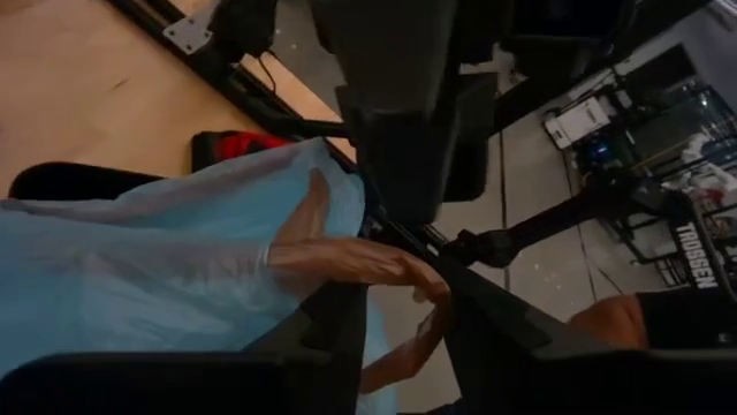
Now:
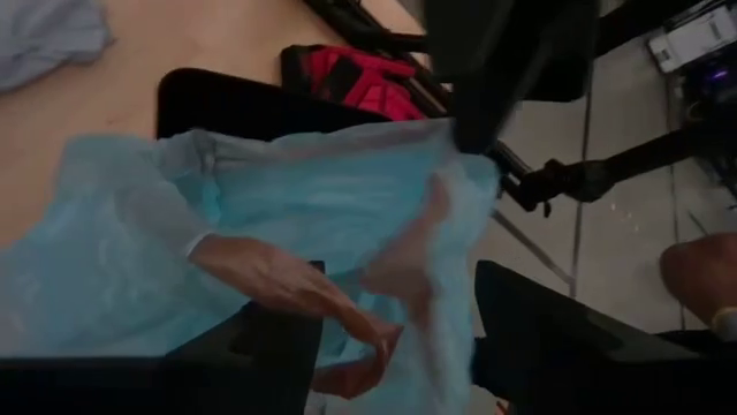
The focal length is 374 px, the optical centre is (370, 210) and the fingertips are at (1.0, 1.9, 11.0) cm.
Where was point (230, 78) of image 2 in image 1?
[106, 171]
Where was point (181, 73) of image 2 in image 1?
[46, 167]
